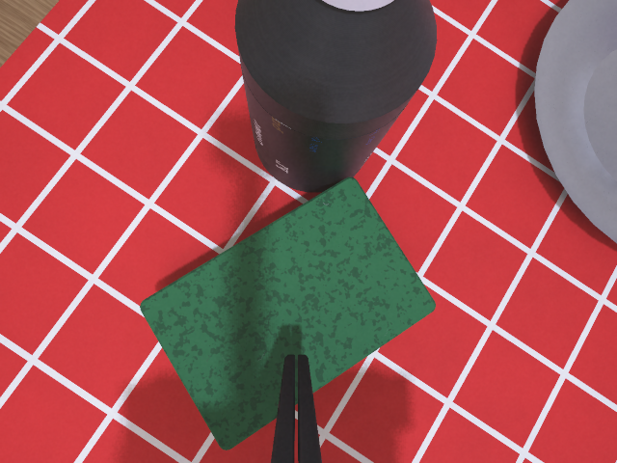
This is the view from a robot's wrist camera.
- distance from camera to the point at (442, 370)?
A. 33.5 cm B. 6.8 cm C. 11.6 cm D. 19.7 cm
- D
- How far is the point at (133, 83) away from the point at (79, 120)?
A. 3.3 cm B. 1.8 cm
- A
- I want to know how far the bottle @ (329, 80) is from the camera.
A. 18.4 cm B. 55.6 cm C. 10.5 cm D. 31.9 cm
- C
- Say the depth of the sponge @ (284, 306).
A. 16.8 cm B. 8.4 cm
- A
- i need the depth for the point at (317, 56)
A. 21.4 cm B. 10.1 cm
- B
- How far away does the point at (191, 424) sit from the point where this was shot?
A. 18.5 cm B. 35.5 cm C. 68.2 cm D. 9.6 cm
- A
